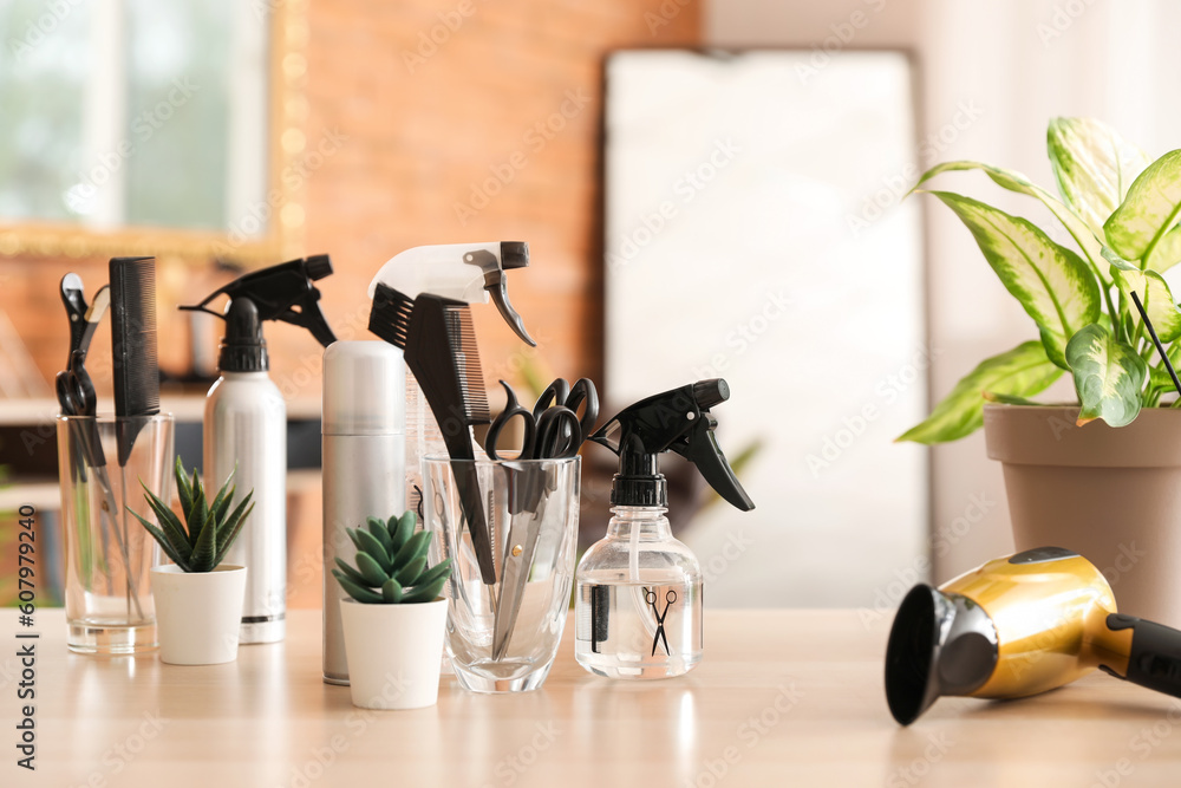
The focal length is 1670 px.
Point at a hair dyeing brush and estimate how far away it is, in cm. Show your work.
Location: (444, 386)
Edges: (418, 297), (494, 580)
Size in pixels = √((494 - 418)² + (580 - 297)²) = 293 px
True size ≈ 16.2 cm
Depth = focal length · true size / size in pixels = 1670 · 16.2 / 293 = 92.3 cm
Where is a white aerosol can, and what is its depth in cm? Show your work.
Location: (357, 464)
Edges: (331, 682), (373, 342)
Size in pixels = √((373 - 331)² + (682 - 342)²) = 343 px
True size ≈ 19.5 cm
Depth = focal length · true size / size in pixels = 1670 · 19.5 / 343 = 94.9 cm
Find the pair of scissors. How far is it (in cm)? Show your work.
Location: (535, 482)
Edges: (493, 657), (561, 378)
Size in pixels = √((561 - 493)² + (657 - 378)²) = 287 px
True size ≈ 15.6 cm
Depth = focal length · true size / size in pixels = 1670 · 15.6 / 287 = 90.8 cm
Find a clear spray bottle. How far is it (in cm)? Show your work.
Location: (645, 547)
Edges: (624, 677), (683, 386)
Size in pixels = √((683 - 624)² + (677 - 386)²) = 297 px
True size ≈ 16.8 cm
Depth = focal length · true size / size in pixels = 1670 · 16.8 / 297 = 94.5 cm
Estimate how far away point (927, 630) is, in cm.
84.9
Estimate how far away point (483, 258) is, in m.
0.941
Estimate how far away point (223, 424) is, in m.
1.030
